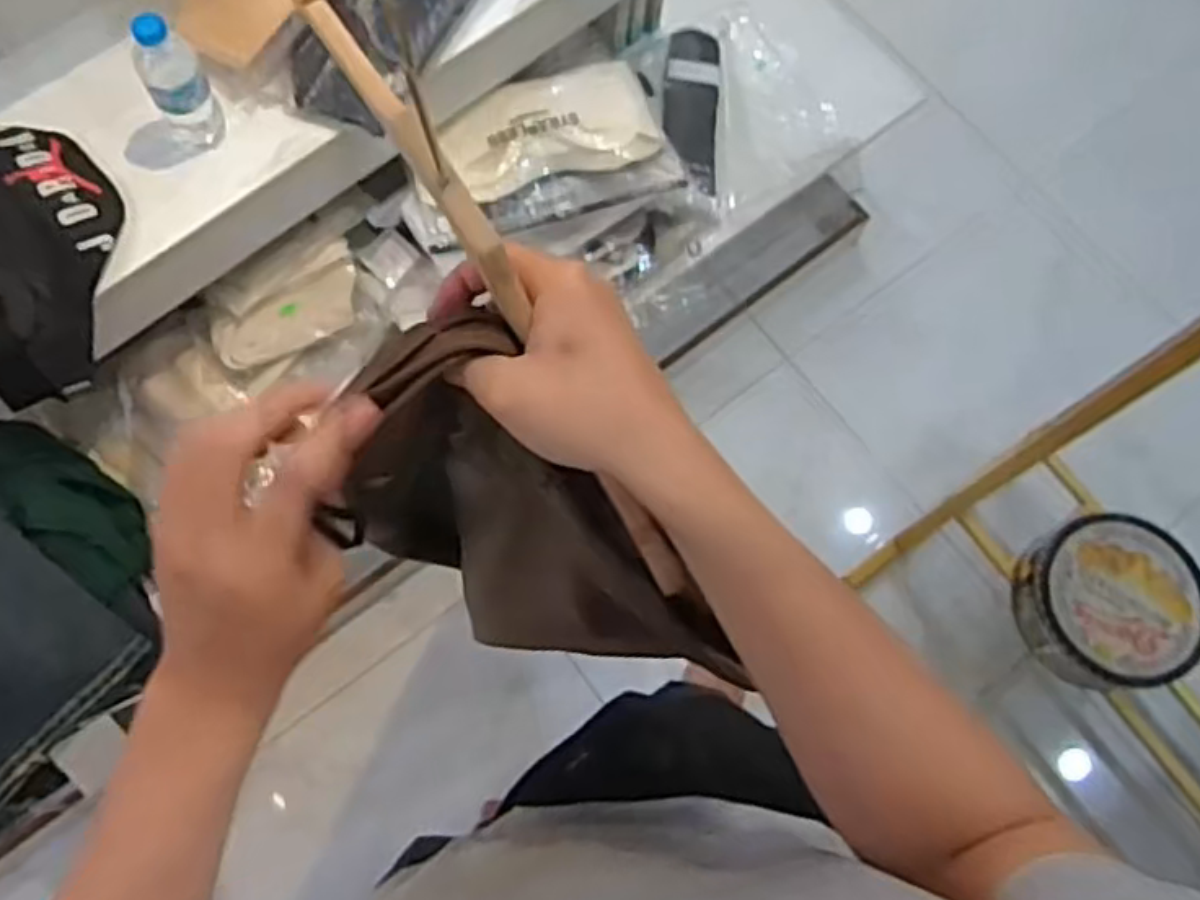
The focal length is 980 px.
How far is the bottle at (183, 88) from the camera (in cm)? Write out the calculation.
Edges: (140, 13), (210, 147)
Physical span ~ 15.5 cm
Apparent span = sqrt((210 - 140)**2 + (147 - 13)**2) = 151 px
Distance = focal length * physical span / apparent span = 980 * 15.5 / 151 = 100.6 cm
